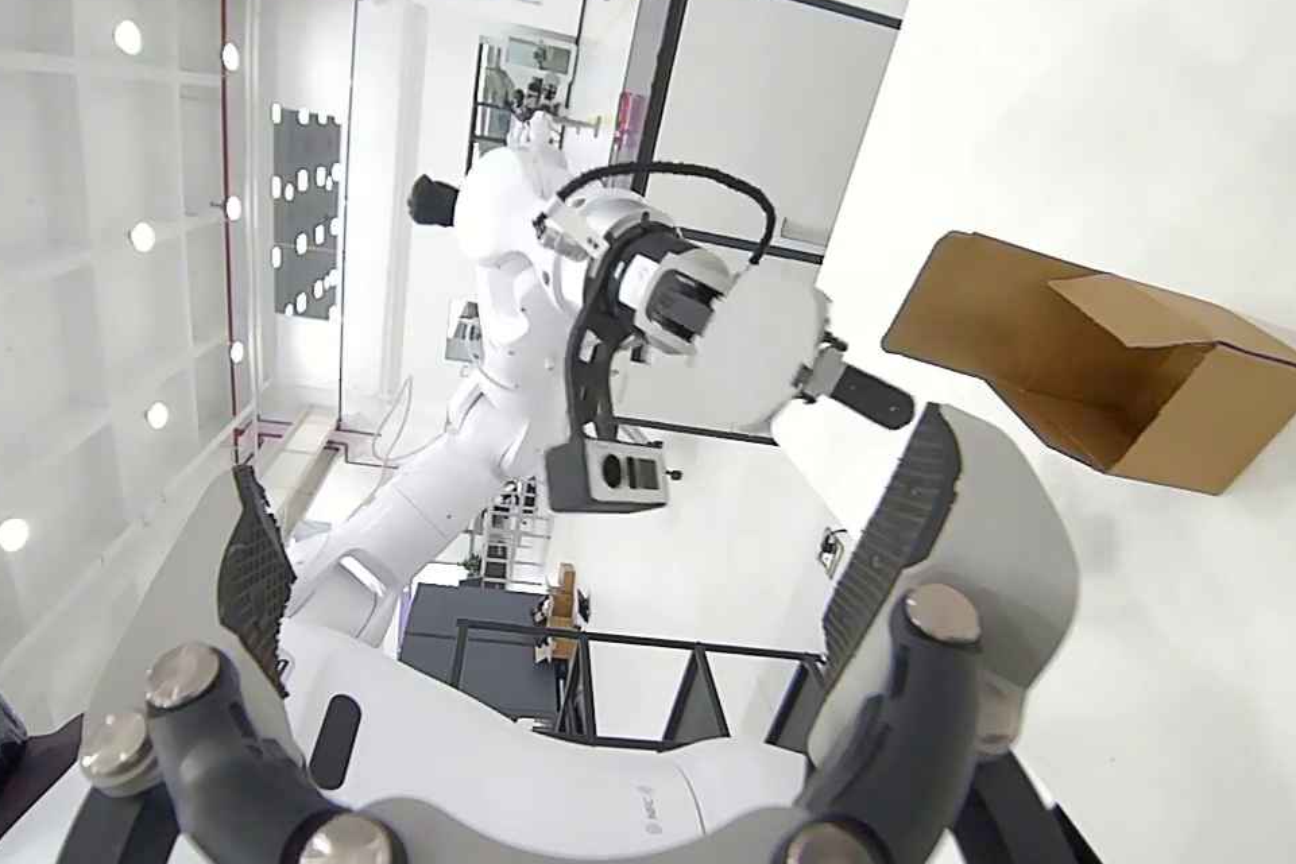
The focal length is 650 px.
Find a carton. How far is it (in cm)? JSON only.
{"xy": [1115, 378], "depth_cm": 38.6}
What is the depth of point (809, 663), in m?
1.827
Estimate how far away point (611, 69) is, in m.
5.250
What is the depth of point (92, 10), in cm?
435.9
